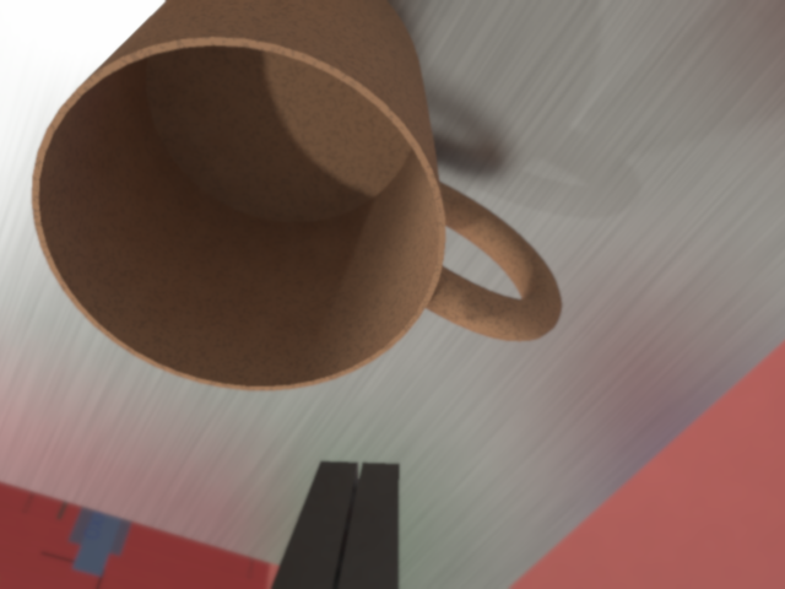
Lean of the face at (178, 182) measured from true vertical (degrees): 1
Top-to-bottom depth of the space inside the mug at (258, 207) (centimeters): 6.9
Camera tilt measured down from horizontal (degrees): 55
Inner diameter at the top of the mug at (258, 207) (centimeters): 7.1
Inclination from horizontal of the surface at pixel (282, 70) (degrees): 0
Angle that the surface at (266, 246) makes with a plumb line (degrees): 1
